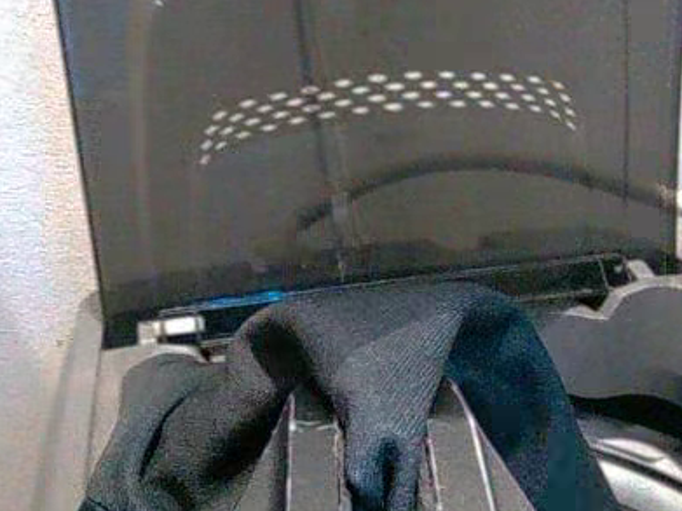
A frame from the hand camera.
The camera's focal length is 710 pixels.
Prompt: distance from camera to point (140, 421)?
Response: 5.3 inches

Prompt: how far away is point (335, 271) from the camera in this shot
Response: 19.0 inches

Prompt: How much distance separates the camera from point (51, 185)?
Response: 22.9 inches

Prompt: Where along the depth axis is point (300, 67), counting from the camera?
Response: 17.6 inches

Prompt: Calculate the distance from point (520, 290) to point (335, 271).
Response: 5.1 inches

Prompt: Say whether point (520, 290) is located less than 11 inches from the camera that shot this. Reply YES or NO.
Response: NO

